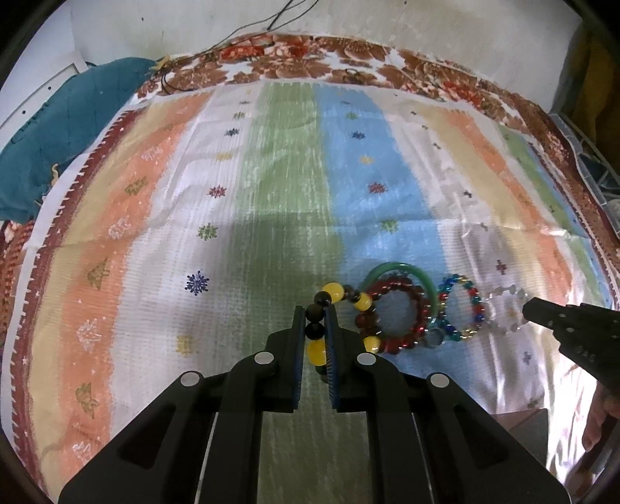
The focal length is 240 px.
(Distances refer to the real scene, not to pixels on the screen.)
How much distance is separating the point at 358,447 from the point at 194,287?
0.19m

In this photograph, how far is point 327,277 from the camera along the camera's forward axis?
21.1cm

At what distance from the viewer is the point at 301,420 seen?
144 mm

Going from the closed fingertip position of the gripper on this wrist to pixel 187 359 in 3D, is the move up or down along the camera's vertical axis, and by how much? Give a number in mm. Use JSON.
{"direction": "down", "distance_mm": 47}

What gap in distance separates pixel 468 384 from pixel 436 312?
80 mm

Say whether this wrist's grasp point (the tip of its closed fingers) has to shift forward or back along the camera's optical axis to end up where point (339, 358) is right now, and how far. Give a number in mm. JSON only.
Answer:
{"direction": "back", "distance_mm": 54}

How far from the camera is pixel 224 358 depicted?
0.534ft

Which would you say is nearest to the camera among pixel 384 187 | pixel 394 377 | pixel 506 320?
pixel 394 377

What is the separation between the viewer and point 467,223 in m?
0.25

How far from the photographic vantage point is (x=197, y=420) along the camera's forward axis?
0.05 metres

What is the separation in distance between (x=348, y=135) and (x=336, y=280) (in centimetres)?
23.7

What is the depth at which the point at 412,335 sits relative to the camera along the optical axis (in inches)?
6.92

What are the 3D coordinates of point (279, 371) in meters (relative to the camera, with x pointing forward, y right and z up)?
(0.071, -0.011, -0.038)

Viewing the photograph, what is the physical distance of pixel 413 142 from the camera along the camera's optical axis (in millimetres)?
333

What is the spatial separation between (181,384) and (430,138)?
0.45 metres

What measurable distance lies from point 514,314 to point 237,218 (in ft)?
1.08

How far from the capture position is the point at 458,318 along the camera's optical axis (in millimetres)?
194

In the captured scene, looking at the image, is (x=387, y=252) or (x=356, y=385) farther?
(x=387, y=252)

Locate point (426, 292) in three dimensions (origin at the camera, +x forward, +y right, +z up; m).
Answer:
(0.204, 0.105, -0.034)

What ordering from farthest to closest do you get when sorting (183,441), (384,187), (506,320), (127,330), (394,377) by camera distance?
(384,187) > (506,320) > (127,330) > (394,377) > (183,441)

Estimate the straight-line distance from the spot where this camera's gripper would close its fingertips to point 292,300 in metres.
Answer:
0.07

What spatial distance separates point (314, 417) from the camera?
146 mm

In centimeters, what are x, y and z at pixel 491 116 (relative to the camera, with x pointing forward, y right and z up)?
(49.2, 55.5, 43.7)

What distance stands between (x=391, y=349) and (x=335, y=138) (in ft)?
0.94

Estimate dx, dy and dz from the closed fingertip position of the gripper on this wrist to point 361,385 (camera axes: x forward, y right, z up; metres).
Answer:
(-0.065, 0.015, -0.006)

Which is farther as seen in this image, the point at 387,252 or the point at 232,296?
the point at 387,252

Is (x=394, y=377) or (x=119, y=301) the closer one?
(x=394, y=377)
